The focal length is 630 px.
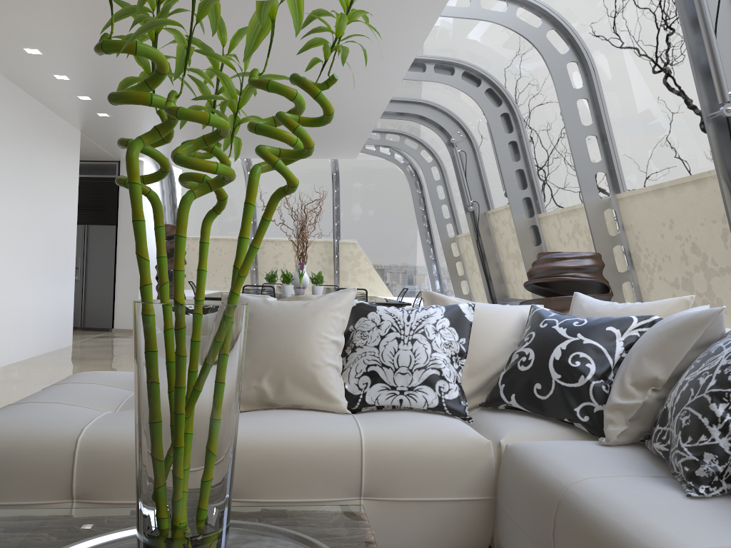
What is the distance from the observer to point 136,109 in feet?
24.1

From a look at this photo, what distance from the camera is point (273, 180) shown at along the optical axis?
448 inches

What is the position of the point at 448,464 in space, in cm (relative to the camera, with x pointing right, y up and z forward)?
(28, -64, 214)

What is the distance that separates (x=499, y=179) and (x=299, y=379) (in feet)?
18.1

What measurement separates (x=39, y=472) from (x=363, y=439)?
1024mm

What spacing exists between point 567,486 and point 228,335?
1109mm

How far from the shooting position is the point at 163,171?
1253 mm

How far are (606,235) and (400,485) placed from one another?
138 inches

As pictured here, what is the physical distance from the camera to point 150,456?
106 cm

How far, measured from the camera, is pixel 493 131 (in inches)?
254

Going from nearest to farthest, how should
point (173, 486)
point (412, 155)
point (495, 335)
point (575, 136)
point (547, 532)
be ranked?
point (173, 486) → point (547, 532) → point (495, 335) → point (575, 136) → point (412, 155)

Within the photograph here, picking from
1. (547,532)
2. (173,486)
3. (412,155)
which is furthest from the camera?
(412,155)

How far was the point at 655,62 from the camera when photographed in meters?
4.18

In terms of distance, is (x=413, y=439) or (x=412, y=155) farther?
(x=412, y=155)

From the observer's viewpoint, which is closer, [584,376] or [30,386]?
[584,376]

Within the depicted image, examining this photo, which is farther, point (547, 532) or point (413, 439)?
point (413, 439)

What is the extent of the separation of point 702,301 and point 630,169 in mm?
1138

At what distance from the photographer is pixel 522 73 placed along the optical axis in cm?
591

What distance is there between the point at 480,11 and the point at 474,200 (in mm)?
3296

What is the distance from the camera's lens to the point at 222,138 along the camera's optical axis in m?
1.03

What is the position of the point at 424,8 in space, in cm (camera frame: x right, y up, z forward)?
(41, 185, 440)

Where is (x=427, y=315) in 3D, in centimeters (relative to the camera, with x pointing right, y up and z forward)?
(26, -17, 263)

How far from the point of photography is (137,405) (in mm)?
1077
